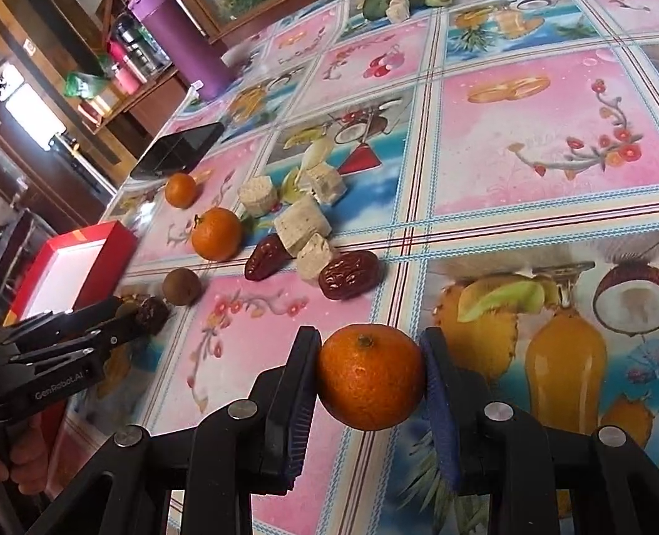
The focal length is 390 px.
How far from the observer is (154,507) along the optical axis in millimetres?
58

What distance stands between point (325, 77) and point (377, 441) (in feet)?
1.091

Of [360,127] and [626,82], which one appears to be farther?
[360,127]

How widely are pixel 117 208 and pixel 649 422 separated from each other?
0.548 meters

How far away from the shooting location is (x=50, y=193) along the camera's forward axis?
119.94 inches

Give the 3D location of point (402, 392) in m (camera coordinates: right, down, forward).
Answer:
(0.019, 0.034, 0.098)

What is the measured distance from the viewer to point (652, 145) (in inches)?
4.98

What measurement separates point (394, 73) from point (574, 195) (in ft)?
0.643

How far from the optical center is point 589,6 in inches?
8.22

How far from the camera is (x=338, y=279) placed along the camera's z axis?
16.7 centimetres

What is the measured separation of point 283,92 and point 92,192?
3.902 m

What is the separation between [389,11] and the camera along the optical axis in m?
0.350

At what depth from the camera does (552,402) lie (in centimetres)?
10.5

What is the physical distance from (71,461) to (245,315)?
203 millimetres

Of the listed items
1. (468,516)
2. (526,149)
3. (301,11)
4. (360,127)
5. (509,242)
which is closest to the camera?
(468,516)

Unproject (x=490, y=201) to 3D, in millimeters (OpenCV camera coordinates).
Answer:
(74, -30, 164)

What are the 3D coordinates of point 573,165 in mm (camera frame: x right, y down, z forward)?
(113, -46, 148)

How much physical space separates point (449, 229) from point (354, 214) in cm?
5.8

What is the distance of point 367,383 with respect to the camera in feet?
0.319

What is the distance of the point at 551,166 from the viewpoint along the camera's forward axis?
0.509 feet

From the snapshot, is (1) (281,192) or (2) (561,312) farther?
(1) (281,192)

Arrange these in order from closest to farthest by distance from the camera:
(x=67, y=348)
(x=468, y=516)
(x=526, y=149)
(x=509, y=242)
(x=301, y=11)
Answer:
1. (x=468, y=516)
2. (x=509, y=242)
3. (x=526, y=149)
4. (x=67, y=348)
5. (x=301, y=11)

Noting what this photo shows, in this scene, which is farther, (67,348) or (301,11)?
(301,11)
